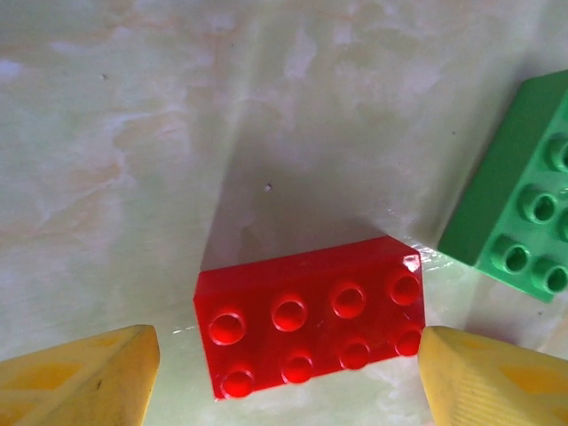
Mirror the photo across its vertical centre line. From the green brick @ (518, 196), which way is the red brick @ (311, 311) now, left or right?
Right

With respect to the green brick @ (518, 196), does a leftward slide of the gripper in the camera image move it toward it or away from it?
Away from it

